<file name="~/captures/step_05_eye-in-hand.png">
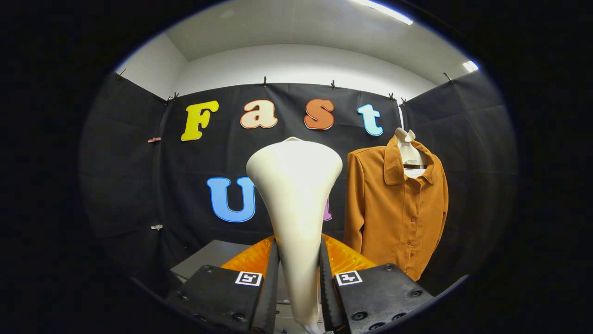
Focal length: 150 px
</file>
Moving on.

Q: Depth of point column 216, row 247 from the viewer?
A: Close to 0.449 m.
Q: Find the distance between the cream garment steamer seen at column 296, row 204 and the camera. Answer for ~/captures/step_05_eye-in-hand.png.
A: 0.116 m.
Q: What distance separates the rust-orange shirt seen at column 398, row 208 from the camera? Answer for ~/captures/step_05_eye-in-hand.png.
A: Close to 0.343 m.
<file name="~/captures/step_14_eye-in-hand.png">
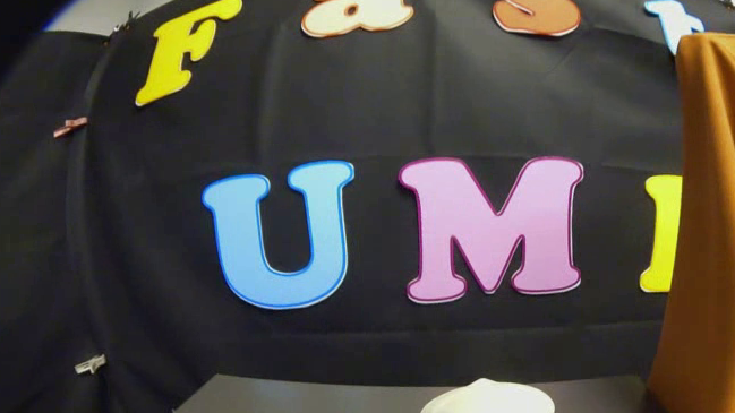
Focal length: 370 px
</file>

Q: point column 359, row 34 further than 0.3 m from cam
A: Yep.
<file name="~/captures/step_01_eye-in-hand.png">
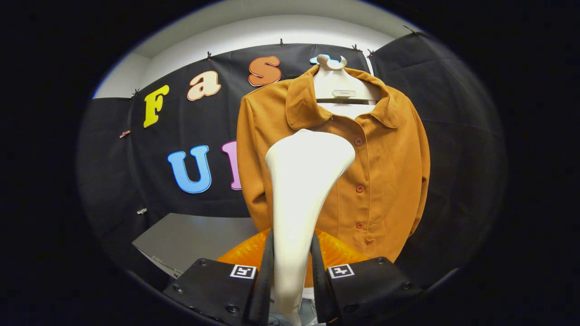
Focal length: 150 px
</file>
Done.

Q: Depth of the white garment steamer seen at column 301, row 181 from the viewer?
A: I'd say 0.124 m.
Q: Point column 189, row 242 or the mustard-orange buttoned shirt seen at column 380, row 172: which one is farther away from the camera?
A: Point column 189, row 242 lies farther out.
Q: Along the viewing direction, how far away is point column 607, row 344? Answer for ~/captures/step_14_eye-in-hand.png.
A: The depth is 0.633 m.
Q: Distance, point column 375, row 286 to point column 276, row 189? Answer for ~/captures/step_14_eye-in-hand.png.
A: I'd say 0.299 m.
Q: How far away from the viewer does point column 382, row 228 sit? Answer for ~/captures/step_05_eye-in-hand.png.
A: Point column 382, row 228 sits about 0.338 m away.
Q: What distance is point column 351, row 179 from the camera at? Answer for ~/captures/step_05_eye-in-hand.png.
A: It's 0.384 m away.
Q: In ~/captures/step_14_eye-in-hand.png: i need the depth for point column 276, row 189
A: It's about 0.740 m away.
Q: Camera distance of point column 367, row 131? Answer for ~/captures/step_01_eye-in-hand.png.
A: Roughly 0.241 m.
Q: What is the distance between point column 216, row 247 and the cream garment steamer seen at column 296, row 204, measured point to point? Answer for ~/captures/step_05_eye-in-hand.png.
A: Approximately 0.549 m.
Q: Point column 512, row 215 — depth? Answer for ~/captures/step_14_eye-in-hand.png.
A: It's about 0.675 m away.
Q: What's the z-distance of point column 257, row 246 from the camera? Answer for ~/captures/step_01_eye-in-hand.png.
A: Depth: 0.099 m.
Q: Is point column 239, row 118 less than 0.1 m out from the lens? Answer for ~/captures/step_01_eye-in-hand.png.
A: Nope.
